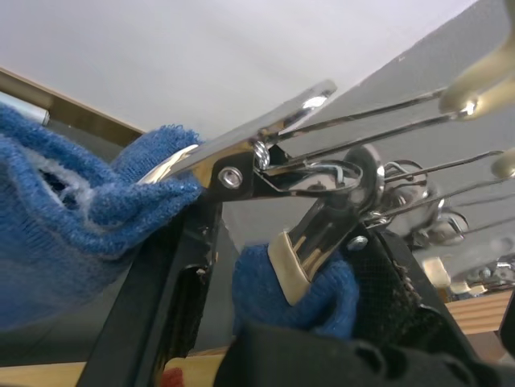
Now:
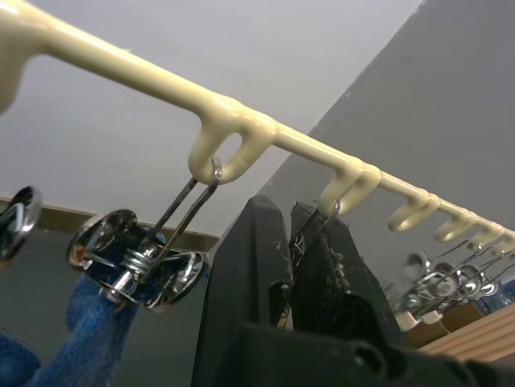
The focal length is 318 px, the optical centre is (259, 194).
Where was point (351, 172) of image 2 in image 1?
moved
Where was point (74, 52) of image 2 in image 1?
out of view
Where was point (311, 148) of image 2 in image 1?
moved
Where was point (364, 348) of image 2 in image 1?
on the gripper
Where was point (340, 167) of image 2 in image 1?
moved
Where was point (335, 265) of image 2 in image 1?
on the gripper
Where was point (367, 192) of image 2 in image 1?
moved
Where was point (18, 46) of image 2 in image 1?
out of view
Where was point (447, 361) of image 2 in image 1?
on the gripper
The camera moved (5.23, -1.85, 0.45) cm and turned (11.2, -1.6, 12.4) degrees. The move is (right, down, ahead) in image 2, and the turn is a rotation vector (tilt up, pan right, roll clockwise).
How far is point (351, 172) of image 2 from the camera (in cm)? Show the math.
Same point in image 1: it moved, so can't triangulate
Depth ≈ 8.6 cm
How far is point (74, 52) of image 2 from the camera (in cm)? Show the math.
Same point in image 1: out of view, so can't triangulate
Depth ≈ 6.0 cm
